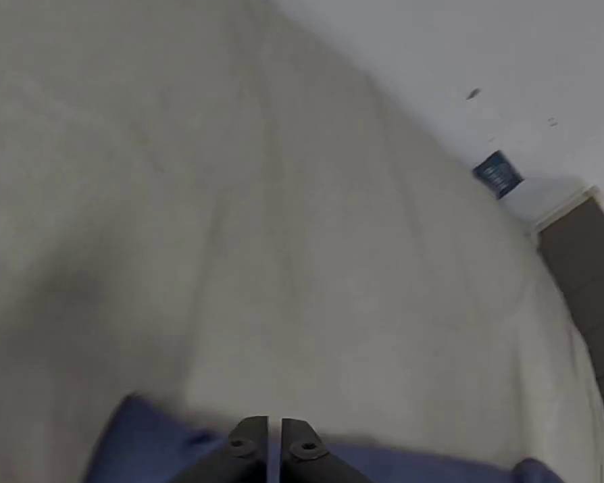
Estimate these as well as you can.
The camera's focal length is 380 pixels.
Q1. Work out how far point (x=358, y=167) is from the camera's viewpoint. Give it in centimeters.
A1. about 54.7 cm

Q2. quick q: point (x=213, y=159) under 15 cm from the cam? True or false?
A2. false

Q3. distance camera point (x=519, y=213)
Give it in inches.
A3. about 52.8 in

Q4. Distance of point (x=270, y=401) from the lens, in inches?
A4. about 9.9 in

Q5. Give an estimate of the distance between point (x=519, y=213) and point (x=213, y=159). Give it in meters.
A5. about 1.358 m

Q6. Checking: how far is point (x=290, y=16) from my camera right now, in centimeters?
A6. about 93.6 cm

